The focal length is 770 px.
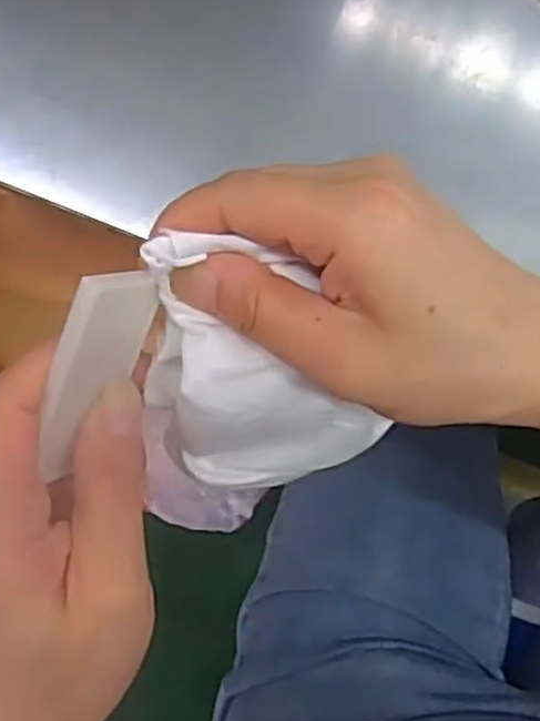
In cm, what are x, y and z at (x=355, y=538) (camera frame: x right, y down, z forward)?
(5.6, 11.6, 52.2)

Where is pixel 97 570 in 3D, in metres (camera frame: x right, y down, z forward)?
(-0.052, 0.062, 0.237)

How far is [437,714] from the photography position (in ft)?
1.593

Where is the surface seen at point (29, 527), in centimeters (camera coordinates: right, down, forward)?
(-7.0, 4.8, 22.8)

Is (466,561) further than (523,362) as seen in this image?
Yes

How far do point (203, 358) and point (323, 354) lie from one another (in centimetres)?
4.1

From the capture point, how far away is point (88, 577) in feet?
0.772

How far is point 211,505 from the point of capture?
860 millimetres

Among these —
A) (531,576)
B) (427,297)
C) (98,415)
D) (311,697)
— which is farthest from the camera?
(531,576)

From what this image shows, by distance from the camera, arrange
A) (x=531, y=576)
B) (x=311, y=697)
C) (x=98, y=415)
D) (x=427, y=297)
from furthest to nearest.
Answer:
(x=531, y=576) > (x=311, y=697) > (x=98, y=415) > (x=427, y=297)

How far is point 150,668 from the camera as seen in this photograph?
1.141 m

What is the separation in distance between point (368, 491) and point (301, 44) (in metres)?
0.762

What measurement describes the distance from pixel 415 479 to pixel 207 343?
327mm

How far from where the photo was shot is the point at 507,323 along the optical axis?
0.225m

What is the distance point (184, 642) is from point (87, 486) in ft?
3.114

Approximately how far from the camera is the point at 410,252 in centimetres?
21.0

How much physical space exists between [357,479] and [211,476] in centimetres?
23.3

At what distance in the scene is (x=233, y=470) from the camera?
31.2 centimetres

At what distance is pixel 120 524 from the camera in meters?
0.245

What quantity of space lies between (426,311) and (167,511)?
64.8 centimetres

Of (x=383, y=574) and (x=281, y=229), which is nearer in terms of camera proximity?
(x=281, y=229)

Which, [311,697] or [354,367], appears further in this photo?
[311,697]

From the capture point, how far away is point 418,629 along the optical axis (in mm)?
521
